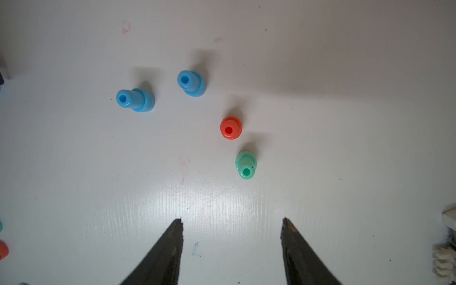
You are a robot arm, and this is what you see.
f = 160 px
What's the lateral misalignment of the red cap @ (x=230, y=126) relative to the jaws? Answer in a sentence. Measured left/right from the fingertips, the red cap @ (x=230, y=126) sits 0.003 metres left.
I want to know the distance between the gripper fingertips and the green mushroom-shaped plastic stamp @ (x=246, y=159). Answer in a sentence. From the fingertips, the distance to the green mushroom-shaped plastic stamp @ (x=246, y=159) comes to 0.095 metres.
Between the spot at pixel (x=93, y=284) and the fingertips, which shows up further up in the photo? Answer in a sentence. In the photo, the fingertips appear further up.
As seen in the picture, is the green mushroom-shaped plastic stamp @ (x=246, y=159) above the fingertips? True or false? True.
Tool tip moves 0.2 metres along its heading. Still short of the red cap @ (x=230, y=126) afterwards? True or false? false
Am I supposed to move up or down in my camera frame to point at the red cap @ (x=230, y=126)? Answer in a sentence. In the wrist camera image, pointing straight at the red cap @ (x=230, y=126) requires the gripper to move up.
